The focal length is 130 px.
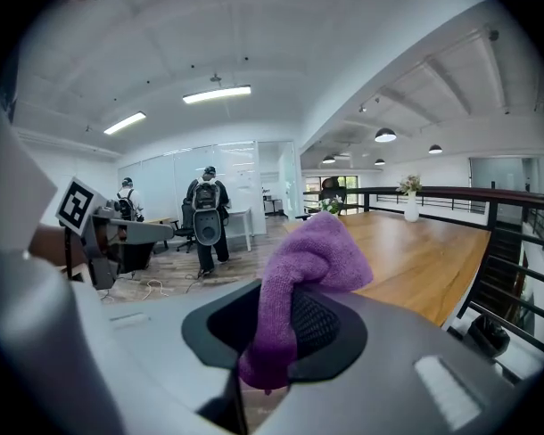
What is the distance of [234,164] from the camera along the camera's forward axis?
319.1 cm

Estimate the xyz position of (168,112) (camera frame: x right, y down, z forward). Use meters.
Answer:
(-2.740, -2.698, 2.457)

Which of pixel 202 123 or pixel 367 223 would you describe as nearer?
pixel 367 223

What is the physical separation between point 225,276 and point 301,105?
13.254ft

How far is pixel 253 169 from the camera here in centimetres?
326.5

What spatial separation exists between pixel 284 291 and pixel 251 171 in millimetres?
3439

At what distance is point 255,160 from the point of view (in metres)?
3.234

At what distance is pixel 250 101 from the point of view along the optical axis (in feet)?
9.067

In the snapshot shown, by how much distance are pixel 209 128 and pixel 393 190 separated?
3985 mm

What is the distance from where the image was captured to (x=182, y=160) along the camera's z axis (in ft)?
9.863

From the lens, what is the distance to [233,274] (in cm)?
176.8

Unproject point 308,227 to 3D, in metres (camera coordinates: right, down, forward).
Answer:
(0.029, 0.008, 0.105)

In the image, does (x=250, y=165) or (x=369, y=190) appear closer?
(x=369, y=190)

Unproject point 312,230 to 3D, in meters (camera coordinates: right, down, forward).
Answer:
(0.032, 0.010, 0.103)

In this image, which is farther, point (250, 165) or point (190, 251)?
point (250, 165)

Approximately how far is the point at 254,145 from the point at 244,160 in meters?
0.451

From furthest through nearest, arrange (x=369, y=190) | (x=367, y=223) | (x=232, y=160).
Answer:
(x=232, y=160) > (x=369, y=190) > (x=367, y=223)

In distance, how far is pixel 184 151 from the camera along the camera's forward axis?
9.762ft

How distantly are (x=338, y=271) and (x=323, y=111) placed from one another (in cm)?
274.9

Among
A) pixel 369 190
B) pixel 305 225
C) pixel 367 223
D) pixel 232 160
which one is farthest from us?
pixel 232 160

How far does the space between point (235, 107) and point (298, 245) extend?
160.50 inches

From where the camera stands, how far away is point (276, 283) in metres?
0.090

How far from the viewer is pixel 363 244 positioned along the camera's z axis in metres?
0.523
